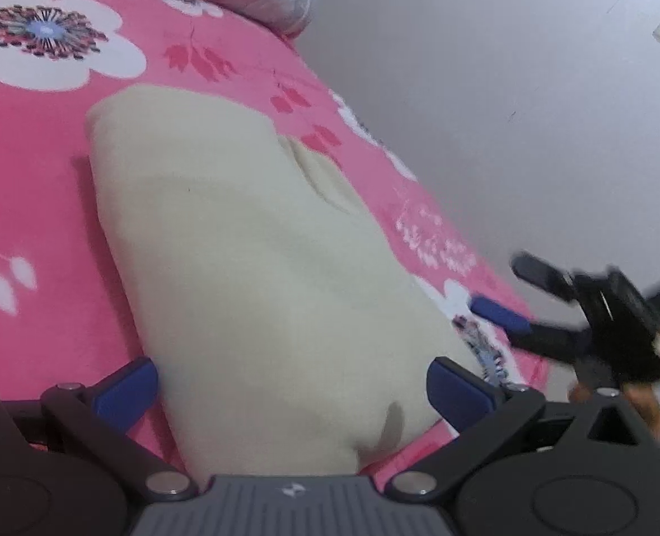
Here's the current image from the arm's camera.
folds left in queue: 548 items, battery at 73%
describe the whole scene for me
A folded cream cloth item lies on a pink floral bedspread, with the gripper's blue-padded fingers at the bottom of the view. Another gripper with blue pads shows blurry on the right, in front of a plain grey wall. Part of a pale object is visible at the top edge.
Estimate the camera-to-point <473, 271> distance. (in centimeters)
about 54.2 centimetres
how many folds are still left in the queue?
548 items
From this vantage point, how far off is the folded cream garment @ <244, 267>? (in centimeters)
about 16.3 centimetres
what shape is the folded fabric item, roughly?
Roughly rectangular
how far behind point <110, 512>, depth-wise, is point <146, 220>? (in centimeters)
about 11.4 centimetres
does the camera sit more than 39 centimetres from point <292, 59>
yes
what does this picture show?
A gripper's view of a folded cream piece of fabric on a pink flower-print cover, with a second gripper off to the right.
